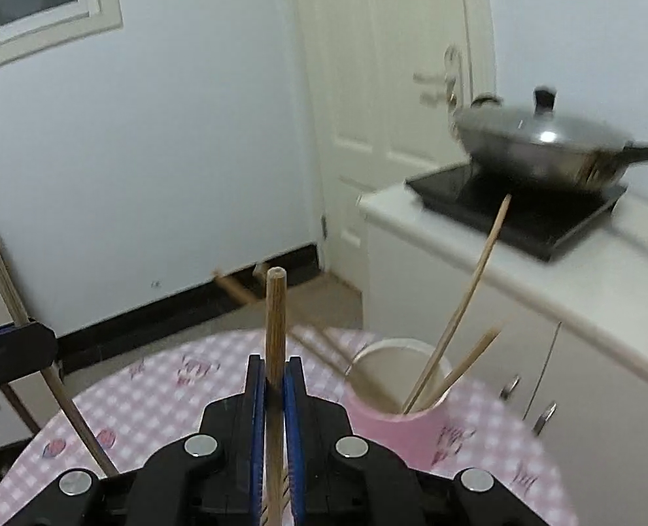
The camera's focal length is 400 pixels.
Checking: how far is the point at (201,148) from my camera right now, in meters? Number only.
1.53
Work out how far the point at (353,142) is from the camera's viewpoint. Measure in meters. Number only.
1.46
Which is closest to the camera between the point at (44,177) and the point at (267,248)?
point at (44,177)
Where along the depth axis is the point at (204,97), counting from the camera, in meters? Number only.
1.45
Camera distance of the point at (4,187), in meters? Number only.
1.15
